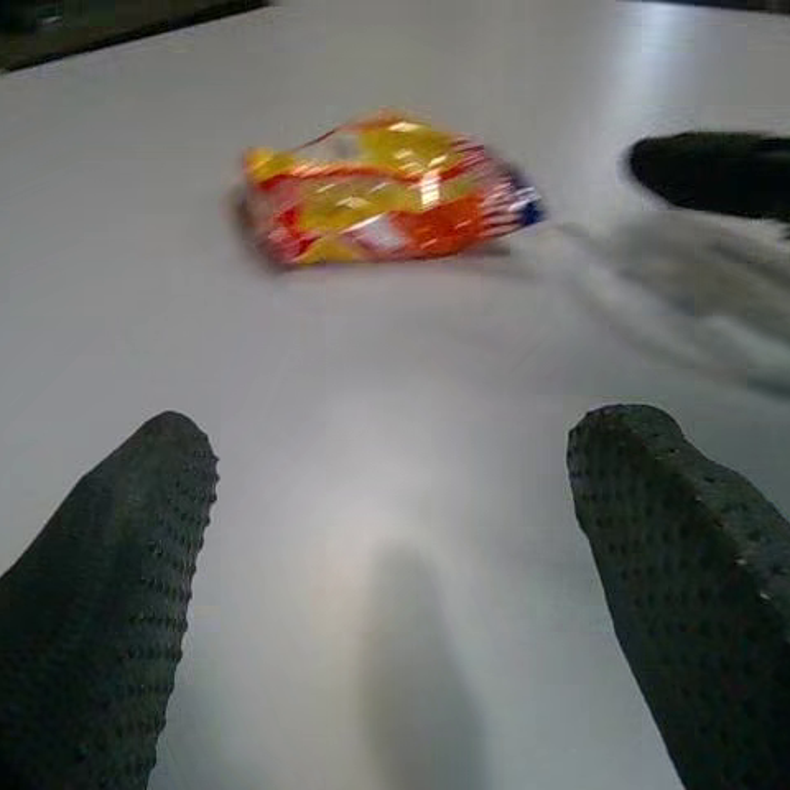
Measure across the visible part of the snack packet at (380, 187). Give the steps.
Real span ≈ 12.4 cm
Edges: (246, 196), (522, 178)
Apparent span = √((522 - 246)² + (196 - 178)²) = 277 px
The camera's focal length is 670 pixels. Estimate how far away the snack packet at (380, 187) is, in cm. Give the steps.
Distance from the camera = focal length × real span / apparent span = 670 × 12.4 / 277 = 30.0 cm
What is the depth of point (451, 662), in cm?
14.6
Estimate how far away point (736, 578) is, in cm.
6.2
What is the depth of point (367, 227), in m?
0.283
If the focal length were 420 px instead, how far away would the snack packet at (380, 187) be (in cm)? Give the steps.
Distance from the camera = focal length × real span / apparent span = 420 × 12.4 / 277 = 18.8 cm
